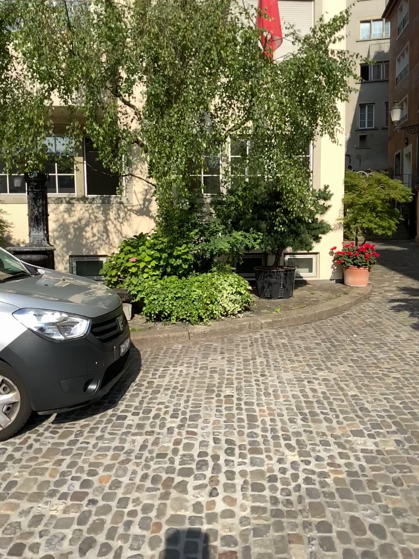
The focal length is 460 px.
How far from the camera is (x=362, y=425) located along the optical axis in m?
3.33

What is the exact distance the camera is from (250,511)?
2.40 m

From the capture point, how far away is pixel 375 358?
15.8 feet

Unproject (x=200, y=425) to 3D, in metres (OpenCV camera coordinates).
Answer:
(-0.07, 1.08, 3.39)

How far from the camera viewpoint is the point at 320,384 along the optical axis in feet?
13.5

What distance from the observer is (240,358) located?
4984 millimetres

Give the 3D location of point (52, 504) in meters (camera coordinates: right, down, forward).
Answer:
(-0.84, 1.20, 2.47)

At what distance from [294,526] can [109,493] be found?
101cm

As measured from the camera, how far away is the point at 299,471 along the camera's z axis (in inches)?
108

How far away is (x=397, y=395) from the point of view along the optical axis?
386cm

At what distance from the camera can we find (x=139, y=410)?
12.1 feet

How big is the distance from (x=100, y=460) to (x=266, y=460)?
1.03m

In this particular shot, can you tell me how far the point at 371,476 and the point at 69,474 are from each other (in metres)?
1.78

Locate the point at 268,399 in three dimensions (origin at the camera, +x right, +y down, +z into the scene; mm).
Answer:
(479, 1004, 3828)

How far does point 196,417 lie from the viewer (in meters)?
3.54
